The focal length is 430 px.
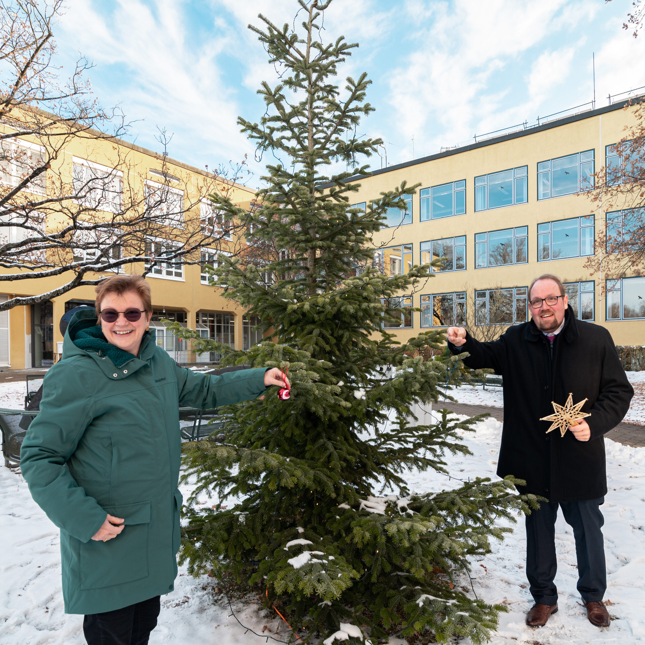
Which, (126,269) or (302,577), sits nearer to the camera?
(302,577)

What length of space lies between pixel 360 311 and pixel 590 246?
23.4 metres

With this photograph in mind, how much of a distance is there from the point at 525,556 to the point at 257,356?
315 centimetres

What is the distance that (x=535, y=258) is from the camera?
2359 cm

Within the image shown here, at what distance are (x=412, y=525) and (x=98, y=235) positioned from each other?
10207 mm

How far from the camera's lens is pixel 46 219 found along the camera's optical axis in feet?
33.2

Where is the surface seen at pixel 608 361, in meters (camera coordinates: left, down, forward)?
(-1.91, 0.26, 2.88)

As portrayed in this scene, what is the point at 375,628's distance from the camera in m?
2.61

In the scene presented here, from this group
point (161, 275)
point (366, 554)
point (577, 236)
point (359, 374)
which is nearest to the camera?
point (366, 554)

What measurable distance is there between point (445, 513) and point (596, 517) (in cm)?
101

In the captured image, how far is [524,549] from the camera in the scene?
13.4 feet

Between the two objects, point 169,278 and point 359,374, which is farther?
point 169,278

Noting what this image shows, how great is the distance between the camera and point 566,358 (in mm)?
2939

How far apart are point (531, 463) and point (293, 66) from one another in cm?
391

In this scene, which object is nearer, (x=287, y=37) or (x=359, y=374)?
(x=359, y=374)

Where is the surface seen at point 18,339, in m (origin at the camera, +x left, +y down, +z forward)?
(17.04, 0.97, 24.19)

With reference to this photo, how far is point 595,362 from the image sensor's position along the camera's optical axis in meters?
2.89

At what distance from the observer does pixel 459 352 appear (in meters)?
3.08

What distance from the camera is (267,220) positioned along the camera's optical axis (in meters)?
3.95

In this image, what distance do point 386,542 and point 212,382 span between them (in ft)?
5.09

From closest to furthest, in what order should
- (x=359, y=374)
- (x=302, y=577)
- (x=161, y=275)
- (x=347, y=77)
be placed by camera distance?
1. (x=302, y=577)
2. (x=359, y=374)
3. (x=347, y=77)
4. (x=161, y=275)

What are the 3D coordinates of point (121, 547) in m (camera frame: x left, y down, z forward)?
(0.84, 0.94, 1.79)

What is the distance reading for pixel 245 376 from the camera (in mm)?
2379
